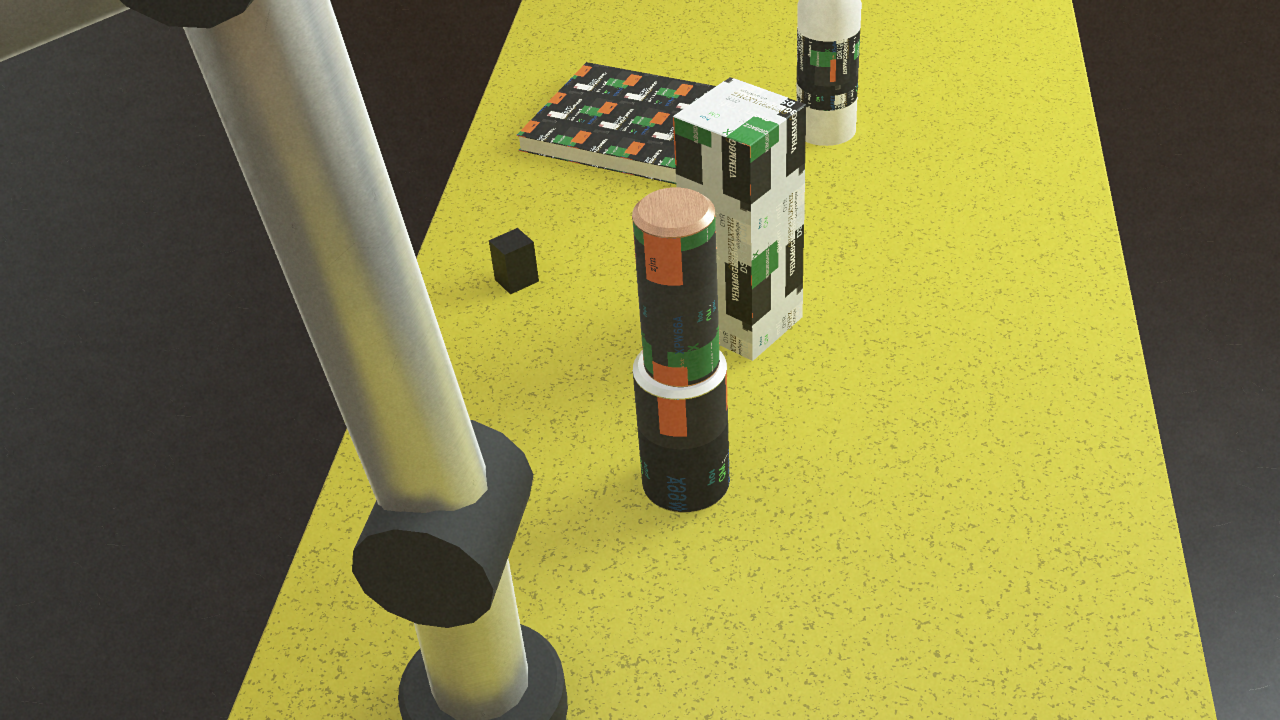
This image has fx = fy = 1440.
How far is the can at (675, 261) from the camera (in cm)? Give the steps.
True span ≈ 13.8 cm
Edges: (671, 188), (684, 386)
Span in pixels = √((684 − 671)² + (386 − 188)²) = 198 px
Distance = focal length × true span / span in pixels = 1440 × 13.8 / 198 = 100.4 cm
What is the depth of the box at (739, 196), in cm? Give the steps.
True span ≈ 22.4 cm
Edges: (739, 81), (739, 354)
Span in pixels = 354 − 81 = 273 px
Distance = focal length × true span / span in pixels = 1440 × 22.4 / 273 = 118.2 cm
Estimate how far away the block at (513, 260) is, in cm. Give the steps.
True span ≈ 5.3 cm
Edges: (509, 231), (518, 290)
Span in pixels = √((518 − 509)² + (290 − 231)²) = 60 px
Distance = focal length × true span / span in pixels = 1440 × 5.3 / 60 = 127.2 cm
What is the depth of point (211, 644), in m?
2.010
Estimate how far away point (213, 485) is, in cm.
224.9
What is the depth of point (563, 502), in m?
1.078
